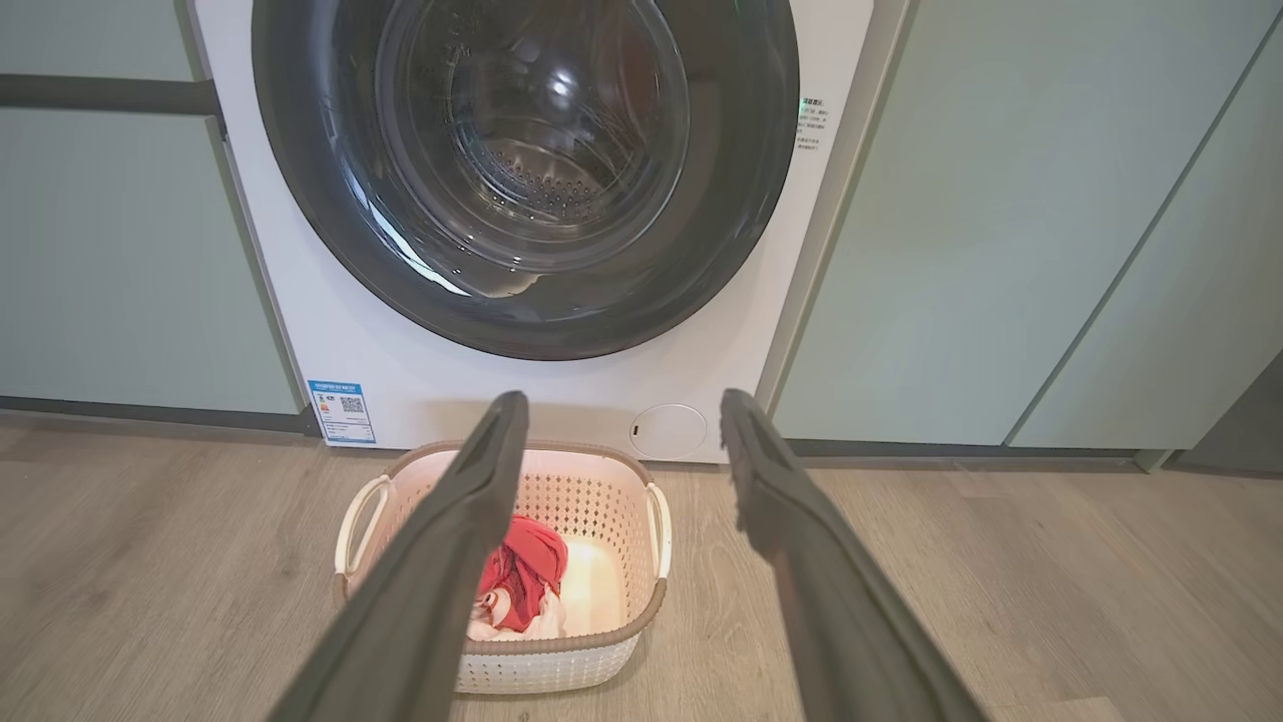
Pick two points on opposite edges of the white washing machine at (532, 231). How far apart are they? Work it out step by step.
Real size ~ 59.5 cm
Edge pixels: (254, 231), (804, 231)
Size in the image = 804 - 254 = 550 px
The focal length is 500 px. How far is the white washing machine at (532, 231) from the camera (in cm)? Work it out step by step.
Depth = focal length * real size / size in the image = 500 * 59.5 / 550 = 54.1 cm
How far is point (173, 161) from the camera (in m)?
0.475
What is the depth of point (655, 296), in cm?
54.4
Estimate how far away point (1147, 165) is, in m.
0.537
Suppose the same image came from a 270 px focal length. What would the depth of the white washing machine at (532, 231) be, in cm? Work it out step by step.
Depth = focal length * real size / size in the image = 270 * 59.5 / 550 = 29.2 cm
